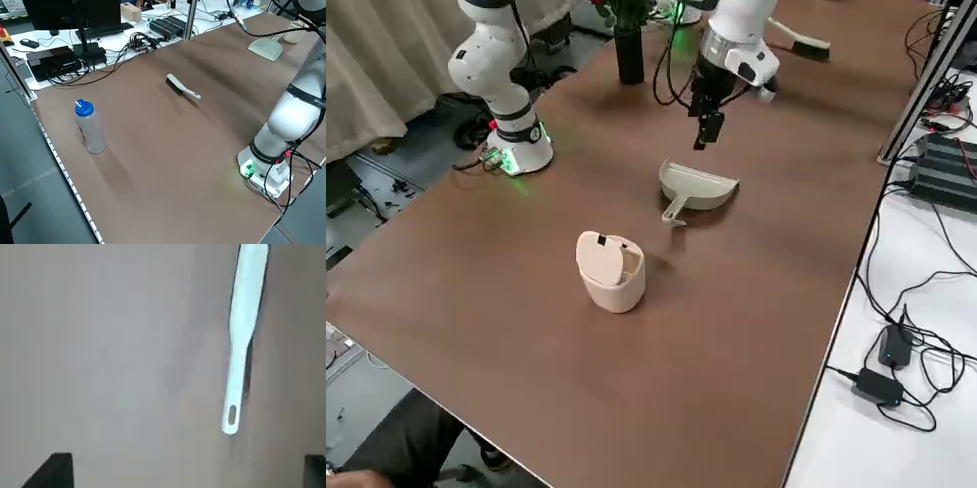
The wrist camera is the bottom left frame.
> How far ahead of the fingertips, in the direction they point, is the brush seen at x=241, y=329? [inches]
15.8 in
> Tell me the horizontal and vertical moves to align the end effector with the brush seen at x=241, y=329. [inches]
right by 1.7 in and up by 0.3 in
